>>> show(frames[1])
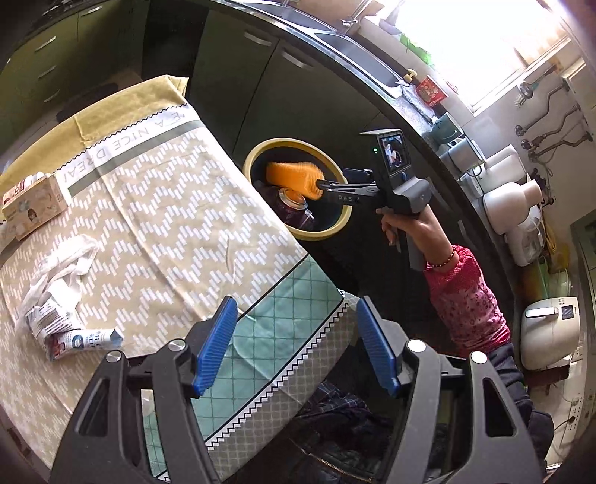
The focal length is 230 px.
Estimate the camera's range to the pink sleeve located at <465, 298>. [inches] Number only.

11

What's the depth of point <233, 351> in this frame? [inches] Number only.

9

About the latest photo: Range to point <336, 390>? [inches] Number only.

17

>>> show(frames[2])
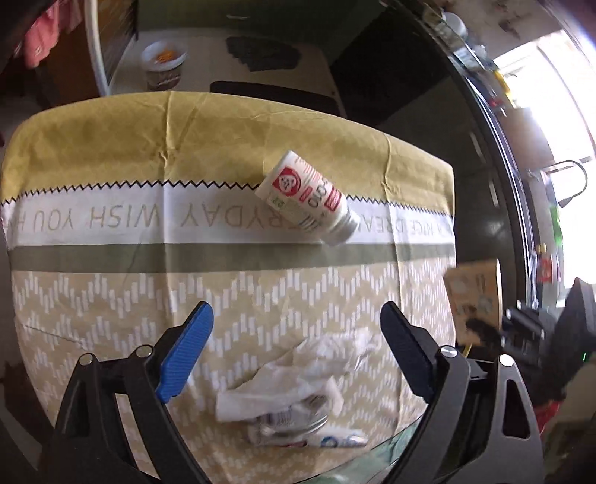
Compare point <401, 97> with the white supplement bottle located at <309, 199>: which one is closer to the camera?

white supplement bottle located at <309, 199>

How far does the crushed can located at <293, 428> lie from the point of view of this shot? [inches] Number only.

5

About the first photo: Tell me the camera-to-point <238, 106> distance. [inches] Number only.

32

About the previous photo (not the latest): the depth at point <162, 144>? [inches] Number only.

11

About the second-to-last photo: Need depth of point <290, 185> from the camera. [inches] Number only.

17

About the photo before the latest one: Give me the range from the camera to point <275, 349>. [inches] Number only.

10

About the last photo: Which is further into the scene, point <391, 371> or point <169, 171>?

point <391, 371>

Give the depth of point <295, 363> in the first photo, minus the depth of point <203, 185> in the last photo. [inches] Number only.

3

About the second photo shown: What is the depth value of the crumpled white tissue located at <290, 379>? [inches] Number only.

6

